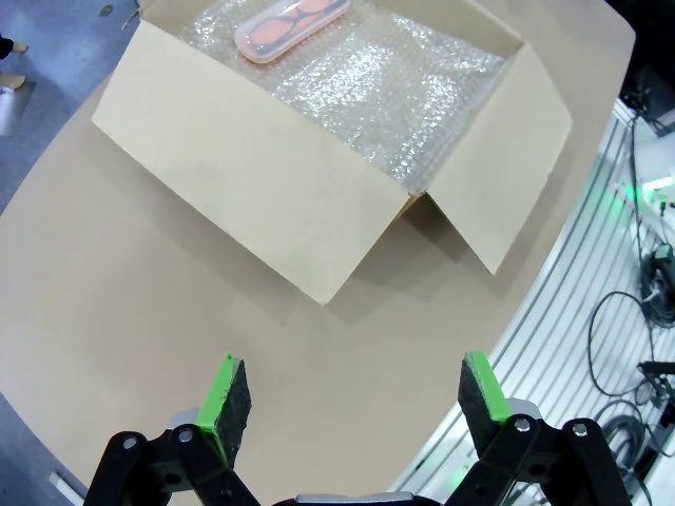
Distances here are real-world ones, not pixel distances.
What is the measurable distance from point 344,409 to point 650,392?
67.8 cm

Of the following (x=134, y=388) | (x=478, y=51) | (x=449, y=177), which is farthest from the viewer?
(x=478, y=51)

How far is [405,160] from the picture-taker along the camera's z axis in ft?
1.313

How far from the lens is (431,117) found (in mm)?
407

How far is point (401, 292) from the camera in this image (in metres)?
0.403

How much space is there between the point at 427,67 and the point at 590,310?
49.3cm

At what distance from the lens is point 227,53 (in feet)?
1.338

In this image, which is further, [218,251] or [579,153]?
[579,153]

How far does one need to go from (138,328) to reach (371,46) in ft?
1.413

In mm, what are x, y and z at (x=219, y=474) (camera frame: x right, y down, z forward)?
(-28, 52, 79)

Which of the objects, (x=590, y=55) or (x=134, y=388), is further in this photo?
(x=590, y=55)

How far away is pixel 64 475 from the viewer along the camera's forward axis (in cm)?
101.5

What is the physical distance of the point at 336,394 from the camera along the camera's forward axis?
0.382 m

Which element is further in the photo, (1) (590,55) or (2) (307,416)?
(1) (590,55)

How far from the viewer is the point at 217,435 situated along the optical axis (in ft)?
0.323

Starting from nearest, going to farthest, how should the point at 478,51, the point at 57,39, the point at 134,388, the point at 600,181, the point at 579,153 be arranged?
the point at 134,388
the point at 478,51
the point at 579,153
the point at 600,181
the point at 57,39

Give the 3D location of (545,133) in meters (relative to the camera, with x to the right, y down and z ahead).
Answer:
(0.234, -0.140, 0.369)

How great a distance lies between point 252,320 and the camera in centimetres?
38.5

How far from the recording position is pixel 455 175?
0.314m

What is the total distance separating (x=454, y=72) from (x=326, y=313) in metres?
0.328

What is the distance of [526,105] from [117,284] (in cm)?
48.4

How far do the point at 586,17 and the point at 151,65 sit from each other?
0.732 meters

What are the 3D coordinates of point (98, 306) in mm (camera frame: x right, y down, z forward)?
(-268, 54, 371)
